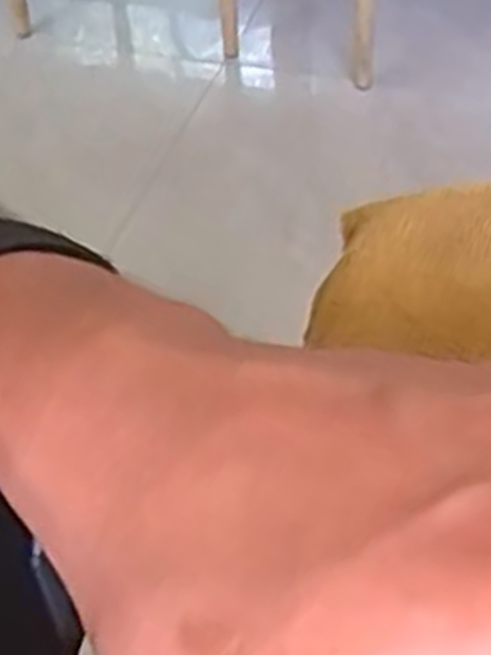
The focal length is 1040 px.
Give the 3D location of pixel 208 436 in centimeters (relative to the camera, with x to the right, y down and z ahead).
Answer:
(-0.6, 1.8, 18.4)

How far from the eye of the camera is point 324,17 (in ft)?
6.417

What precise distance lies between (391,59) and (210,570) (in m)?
1.826

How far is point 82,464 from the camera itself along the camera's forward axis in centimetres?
19.2

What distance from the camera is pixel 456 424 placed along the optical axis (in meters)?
0.171

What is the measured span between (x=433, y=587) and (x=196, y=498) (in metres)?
0.044

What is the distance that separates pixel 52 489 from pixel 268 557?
5.0 cm

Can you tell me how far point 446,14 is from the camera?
70.85 inches

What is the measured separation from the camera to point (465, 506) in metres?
0.156

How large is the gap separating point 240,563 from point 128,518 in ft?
0.086

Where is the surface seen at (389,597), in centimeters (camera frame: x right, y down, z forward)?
(2.1, 3.7, 15.2)

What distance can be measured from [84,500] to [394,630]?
6.4 cm

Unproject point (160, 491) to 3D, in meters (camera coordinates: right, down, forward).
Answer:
(-0.014, 0.027, 0.182)

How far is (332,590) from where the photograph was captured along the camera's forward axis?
0.156 metres

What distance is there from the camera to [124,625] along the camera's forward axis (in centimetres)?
17.8

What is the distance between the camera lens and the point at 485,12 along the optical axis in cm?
173.5

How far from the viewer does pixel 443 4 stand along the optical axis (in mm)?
1811
